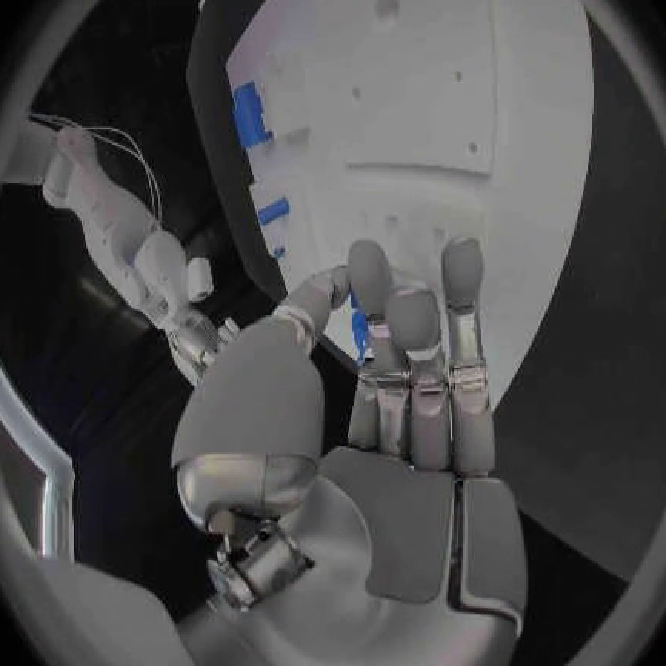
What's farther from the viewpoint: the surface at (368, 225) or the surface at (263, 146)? the surface at (263, 146)
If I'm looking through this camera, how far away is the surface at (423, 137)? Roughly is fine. 0.09 m
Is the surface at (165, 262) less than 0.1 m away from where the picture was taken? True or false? false
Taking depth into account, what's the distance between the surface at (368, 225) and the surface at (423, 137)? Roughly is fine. 0.08 m
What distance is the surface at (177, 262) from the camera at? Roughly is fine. 0.25 m
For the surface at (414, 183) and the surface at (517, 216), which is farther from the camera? the surface at (414, 183)
